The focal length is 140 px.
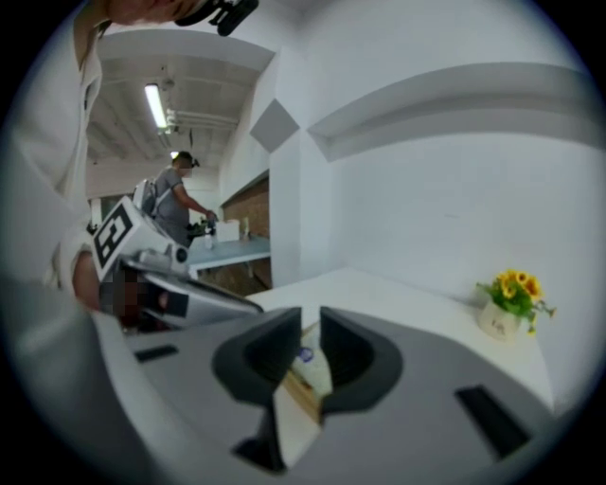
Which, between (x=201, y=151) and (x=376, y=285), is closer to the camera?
(x=376, y=285)

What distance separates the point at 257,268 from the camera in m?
2.067

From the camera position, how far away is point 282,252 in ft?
2.870

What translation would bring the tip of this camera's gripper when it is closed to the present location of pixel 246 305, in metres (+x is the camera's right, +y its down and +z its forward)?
(-0.042, 0.003, 0.003)

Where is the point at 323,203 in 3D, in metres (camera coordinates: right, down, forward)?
(0.097, -0.189, 0.747)

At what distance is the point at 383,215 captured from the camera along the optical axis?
1.764 ft

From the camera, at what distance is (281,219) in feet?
2.776

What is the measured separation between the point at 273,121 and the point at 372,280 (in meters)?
0.942

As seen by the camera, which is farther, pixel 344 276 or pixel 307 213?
pixel 307 213

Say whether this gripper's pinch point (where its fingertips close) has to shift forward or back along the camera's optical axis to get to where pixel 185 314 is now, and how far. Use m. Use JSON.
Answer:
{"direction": "back", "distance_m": 0.024}

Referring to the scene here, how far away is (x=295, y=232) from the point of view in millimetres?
729

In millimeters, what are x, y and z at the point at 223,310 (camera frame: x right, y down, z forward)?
(-63, 56, 96)

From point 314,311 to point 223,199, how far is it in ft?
13.386

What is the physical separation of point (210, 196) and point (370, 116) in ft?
20.212

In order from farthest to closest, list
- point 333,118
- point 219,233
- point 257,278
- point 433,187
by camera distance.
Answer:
point 257,278, point 219,233, point 333,118, point 433,187

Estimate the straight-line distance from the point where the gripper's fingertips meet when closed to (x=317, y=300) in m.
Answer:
0.355

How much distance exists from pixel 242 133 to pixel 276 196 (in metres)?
1.796

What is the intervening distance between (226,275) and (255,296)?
2152 mm

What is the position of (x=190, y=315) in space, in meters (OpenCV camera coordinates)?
(-0.088, 0.059, 0.085)

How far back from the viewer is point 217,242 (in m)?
1.324

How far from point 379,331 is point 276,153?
3.310 ft

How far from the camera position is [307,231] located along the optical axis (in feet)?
2.342

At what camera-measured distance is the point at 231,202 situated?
10.553ft

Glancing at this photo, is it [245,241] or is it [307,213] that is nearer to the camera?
[307,213]

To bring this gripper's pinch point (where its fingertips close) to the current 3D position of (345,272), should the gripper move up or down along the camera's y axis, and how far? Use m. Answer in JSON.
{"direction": "down", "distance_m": 0.102}

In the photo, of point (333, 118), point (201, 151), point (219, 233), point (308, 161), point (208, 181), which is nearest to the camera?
point (333, 118)

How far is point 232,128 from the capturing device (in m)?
2.204
